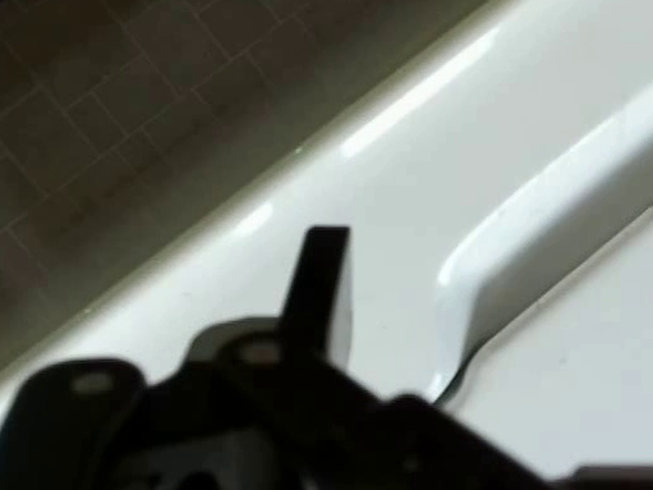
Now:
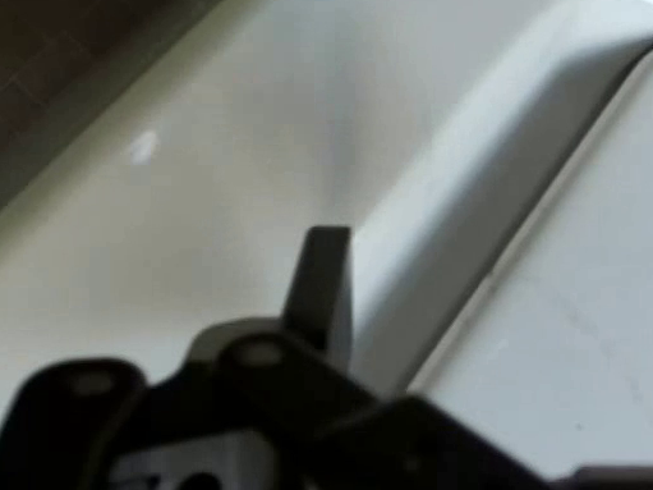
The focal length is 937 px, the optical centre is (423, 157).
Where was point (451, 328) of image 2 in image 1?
[616, 235]
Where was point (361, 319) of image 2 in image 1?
[553, 215]
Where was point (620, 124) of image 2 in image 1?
out of view
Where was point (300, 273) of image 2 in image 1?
on the gripper
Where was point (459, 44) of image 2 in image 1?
out of view
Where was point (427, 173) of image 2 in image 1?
[621, 127]
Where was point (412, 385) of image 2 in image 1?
[579, 265]
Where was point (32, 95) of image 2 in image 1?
out of view
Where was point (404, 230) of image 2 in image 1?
[596, 163]
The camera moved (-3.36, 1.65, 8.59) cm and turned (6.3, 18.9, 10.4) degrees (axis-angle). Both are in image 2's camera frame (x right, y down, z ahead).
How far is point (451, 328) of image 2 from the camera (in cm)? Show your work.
In image 1: (616, 235)
Lens distortion: small
Corrected for the turn = (616, 235) rotated by (-6.3, -18.9, -10.4) degrees = (326, 330)
Shift in x = 326 − 451 = -125 px
Pixels from centre = 326 − 423 = -97 px
Depth = (focal length × move right − pixels from centre × move ahead) ÷ shift = (937 × (-3.36) − (-97) × 8.59) ÷ (-125) = (-3148.32 − (-833.23)) ÷ (-125) = -2315.09 ÷ (-125) = 18.5 cm
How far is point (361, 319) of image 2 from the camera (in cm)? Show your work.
In image 1: (553, 215)
Lens distortion: small
Corrected for the turn = (553, 215) rotated by (-6.3, -18.9, -10.4) degrees = (260, 324)
Shift in x = 260 − 361 = -101 px
Pixels from centre = 260 − 423 = -163 px
Depth = (focal length × move right − pixels from centre × move ahead) ÷ shift = (937 × (-3.36) − (-163) × 8.59) ÷ (-101) = (-3148.32 − (-1400.17)) ÷ (-101) = -1748.15 ÷ (-101) = 17.3 cm
